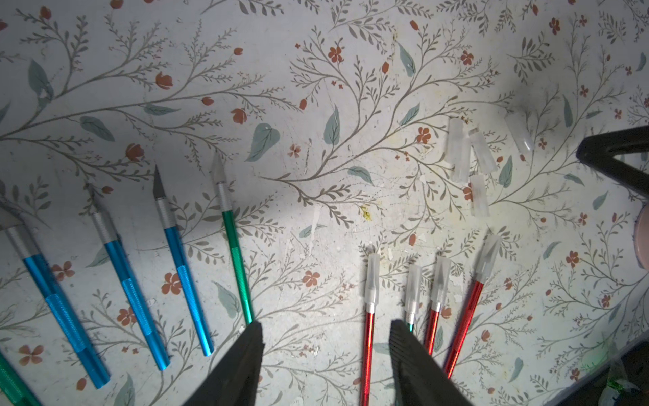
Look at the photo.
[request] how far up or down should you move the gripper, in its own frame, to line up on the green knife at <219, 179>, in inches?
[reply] 1.0 in up
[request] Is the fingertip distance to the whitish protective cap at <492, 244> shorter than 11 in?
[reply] yep
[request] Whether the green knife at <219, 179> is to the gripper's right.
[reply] nope
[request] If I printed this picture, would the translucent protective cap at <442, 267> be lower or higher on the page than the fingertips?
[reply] higher
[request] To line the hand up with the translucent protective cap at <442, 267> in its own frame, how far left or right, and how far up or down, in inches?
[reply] 4.5 in right / 2.4 in down
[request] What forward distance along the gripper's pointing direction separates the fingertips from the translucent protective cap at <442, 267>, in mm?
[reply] 104 mm
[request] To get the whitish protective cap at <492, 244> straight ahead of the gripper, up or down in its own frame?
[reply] down
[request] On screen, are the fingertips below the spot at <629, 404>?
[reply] nope
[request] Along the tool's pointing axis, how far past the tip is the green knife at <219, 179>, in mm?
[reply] 99 mm
